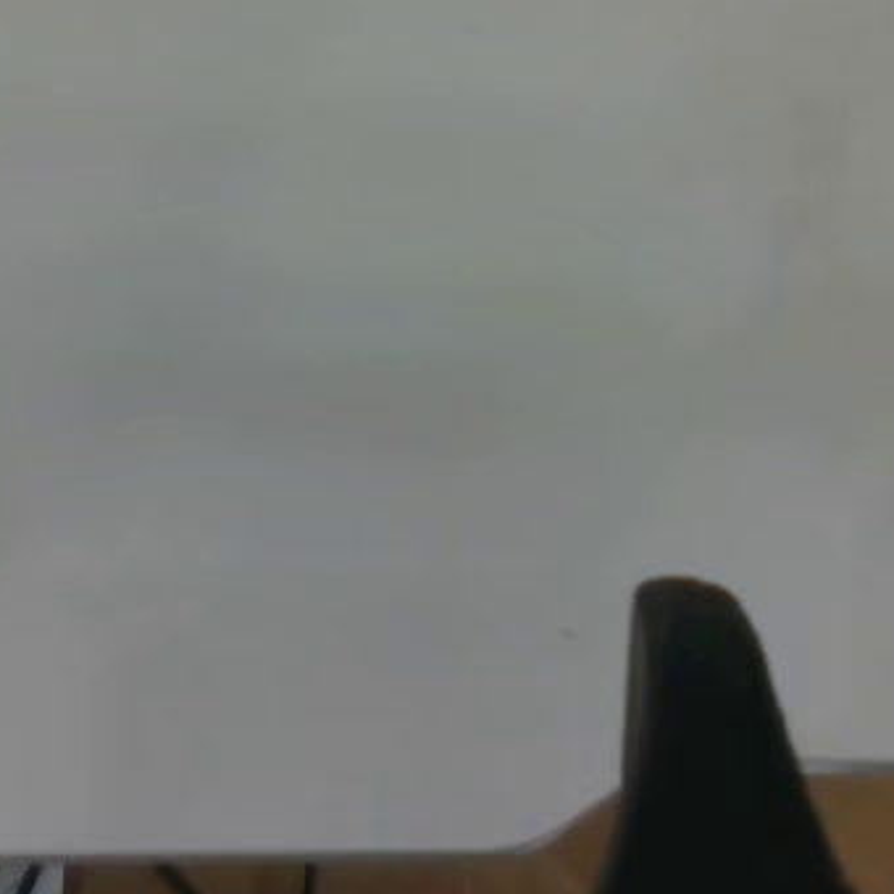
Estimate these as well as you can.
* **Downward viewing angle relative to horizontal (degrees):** 70
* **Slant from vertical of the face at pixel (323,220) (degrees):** 90
